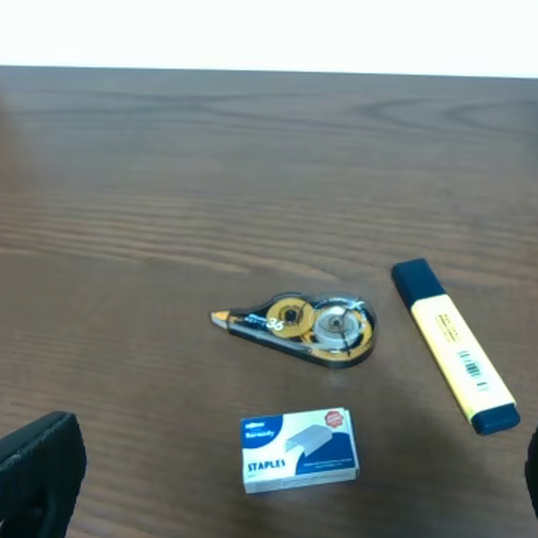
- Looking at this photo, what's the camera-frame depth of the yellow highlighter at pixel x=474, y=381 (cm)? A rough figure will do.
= 25
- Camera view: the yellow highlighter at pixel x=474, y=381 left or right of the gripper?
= right
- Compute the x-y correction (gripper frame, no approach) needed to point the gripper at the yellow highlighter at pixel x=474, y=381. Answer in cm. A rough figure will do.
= right by 9 and down by 9
